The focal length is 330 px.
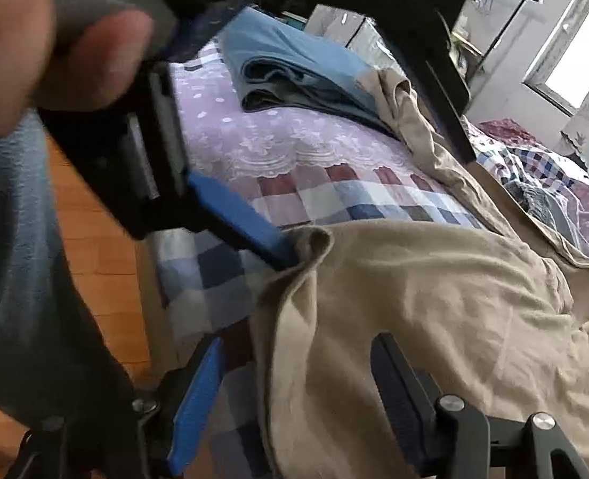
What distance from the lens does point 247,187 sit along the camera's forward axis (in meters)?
0.21

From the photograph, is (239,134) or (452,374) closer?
(452,374)

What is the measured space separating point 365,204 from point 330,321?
0.295 feet

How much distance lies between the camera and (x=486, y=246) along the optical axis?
20.6cm

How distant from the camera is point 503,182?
2.181ft

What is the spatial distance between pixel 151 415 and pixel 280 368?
5.8 centimetres

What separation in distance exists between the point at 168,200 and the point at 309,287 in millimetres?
66

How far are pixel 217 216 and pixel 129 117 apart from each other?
0.05m

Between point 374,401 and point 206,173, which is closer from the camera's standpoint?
point 374,401

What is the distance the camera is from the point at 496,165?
0.68m

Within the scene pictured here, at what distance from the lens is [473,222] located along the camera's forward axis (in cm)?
27.5

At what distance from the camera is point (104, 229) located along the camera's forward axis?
694 millimetres

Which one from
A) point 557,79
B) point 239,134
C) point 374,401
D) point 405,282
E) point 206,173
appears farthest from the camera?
point 557,79

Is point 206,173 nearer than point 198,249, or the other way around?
point 198,249

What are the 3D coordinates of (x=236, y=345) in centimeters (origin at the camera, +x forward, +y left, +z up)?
(14.0, 2.6, -4.7)

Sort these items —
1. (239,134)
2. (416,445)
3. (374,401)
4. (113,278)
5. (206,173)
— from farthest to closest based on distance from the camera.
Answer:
1. (113,278)
2. (239,134)
3. (206,173)
4. (374,401)
5. (416,445)

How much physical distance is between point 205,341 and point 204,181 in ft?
0.19

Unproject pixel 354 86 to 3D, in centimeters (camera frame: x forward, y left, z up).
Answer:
(30.6, -6.0, 15.6)

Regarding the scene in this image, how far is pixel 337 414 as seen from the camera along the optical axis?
11.7 centimetres

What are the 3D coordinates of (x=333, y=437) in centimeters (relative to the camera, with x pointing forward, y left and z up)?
(11.0, -1.5, -7.6)

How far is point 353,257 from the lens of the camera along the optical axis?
0.565ft

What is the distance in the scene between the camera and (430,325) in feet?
0.47

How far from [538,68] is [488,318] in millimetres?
1744
